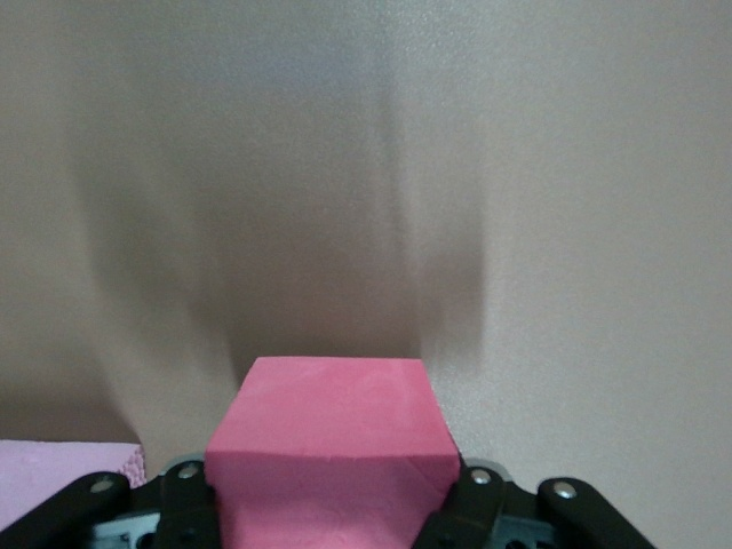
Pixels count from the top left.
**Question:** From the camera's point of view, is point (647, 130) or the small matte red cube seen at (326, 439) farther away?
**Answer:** point (647, 130)

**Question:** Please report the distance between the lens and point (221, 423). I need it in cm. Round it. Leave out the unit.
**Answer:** 12

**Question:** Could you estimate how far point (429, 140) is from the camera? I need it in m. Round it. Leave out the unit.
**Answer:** 0.16

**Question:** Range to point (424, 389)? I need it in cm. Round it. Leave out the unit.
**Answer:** 15

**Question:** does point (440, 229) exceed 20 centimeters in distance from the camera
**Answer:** No

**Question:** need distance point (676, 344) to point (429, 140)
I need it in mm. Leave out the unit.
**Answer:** 123

